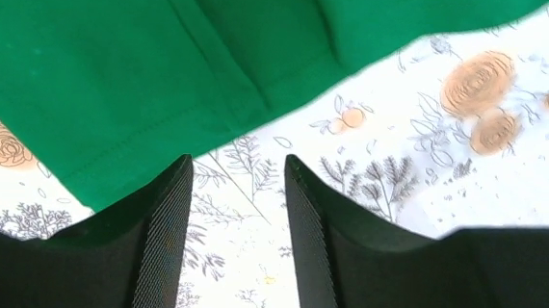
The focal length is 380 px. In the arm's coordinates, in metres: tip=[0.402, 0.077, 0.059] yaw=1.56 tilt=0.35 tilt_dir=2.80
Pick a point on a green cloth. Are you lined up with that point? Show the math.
Green cloth: at (132, 19)
Going straight down, the gripper lands at: (228, 106)
Offset right in the image ≈ -0.039 m
Offset up in the image ≈ 0.046 m
Image right, in the arm's axes = (cos(yaw), sin(yaw)) = (cos(1.56), sin(1.56)) = (0.011, 1.000)
Image up, in the arm's axes = (-sin(yaw), cos(yaw)) = (-1.000, 0.011)
Move = offset right × image right + offset up × image up = -0.039 × (0.011, 1.000) + 0.046 × (-1.000, 0.011) = (-0.046, -0.038) m
Goal = tip + move = (0.402, 0.077) + (-0.046, -0.038) = (0.356, 0.039) m
Length of the move = √((-0.046)² + (-0.038)²) = 0.060 m
Lined up (within 0.02 m)? 0.060 ≥ 0.02, so no
